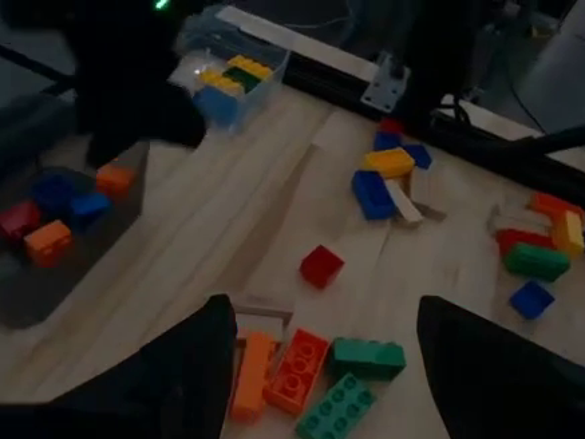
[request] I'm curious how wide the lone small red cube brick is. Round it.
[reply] 3 centimeters
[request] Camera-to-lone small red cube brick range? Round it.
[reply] 43 centimeters
